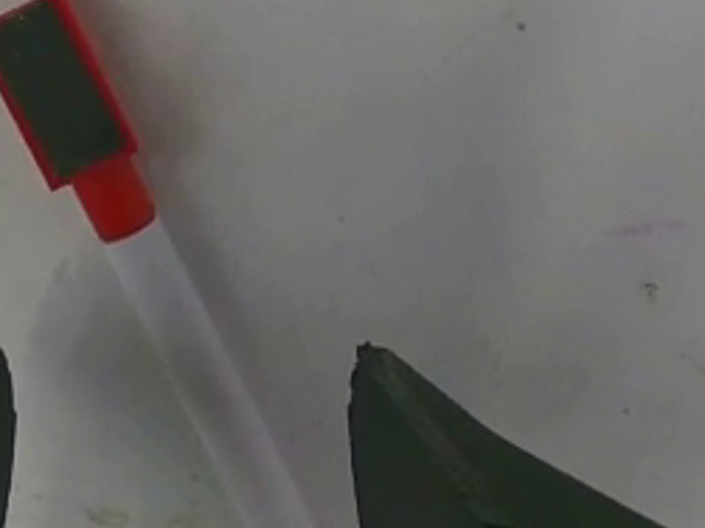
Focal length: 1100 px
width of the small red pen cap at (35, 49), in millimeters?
I'd say 12mm.
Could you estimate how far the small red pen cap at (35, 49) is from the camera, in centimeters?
Roughly 14.0cm from the viewpoint.
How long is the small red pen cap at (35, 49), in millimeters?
I'd guess 34mm.
